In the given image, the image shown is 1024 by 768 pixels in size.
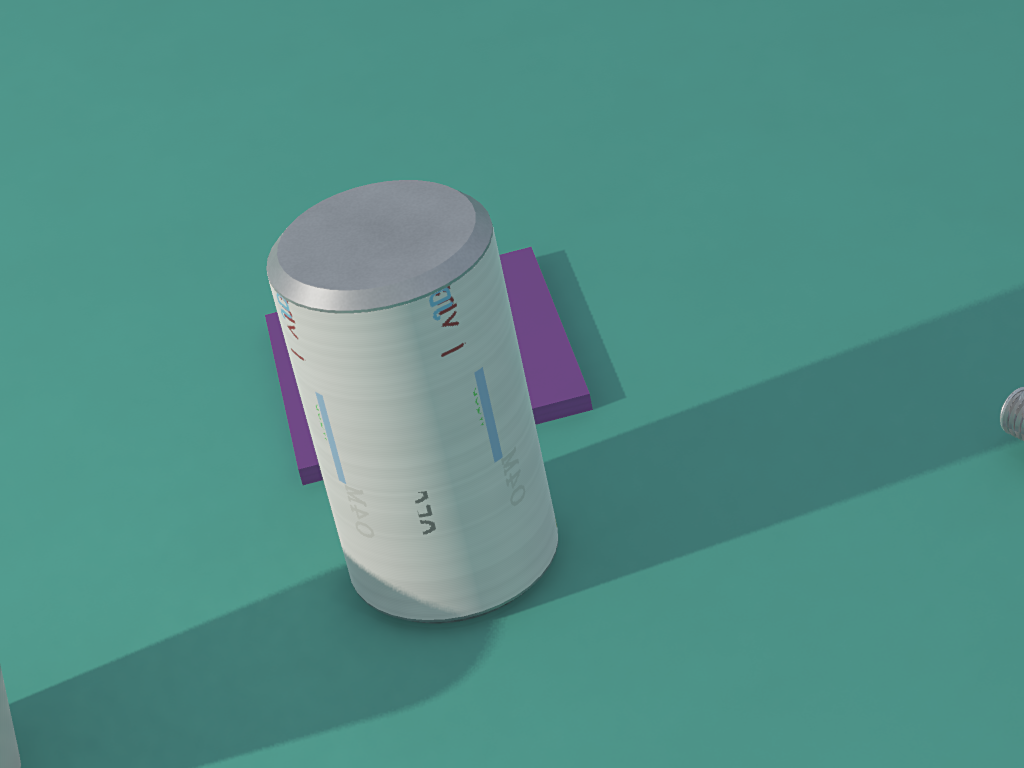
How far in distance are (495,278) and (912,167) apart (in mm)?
266

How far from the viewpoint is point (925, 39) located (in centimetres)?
103.4

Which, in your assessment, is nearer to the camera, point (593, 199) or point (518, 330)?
point (518, 330)

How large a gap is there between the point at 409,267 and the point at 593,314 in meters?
0.196

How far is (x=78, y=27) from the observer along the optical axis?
1.182m

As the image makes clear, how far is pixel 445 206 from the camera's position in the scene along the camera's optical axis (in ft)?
2.466

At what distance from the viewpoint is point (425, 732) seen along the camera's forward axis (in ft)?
2.470

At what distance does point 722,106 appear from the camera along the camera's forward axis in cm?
101.9

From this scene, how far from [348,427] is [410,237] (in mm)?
58

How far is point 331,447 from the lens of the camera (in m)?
0.761

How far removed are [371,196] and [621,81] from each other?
306mm

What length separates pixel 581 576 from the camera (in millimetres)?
798

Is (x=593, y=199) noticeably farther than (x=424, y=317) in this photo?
Yes

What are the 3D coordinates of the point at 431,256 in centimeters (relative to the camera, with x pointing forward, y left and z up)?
(73.1, 2.3, 3.6)

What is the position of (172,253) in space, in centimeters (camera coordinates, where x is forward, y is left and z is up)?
(100.2, 13.0, 5.0)

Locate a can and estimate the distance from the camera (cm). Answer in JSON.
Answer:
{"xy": [416, 398], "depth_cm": 73.9}

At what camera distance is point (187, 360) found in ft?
3.077

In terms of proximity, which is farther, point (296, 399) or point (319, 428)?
point (296, 399)
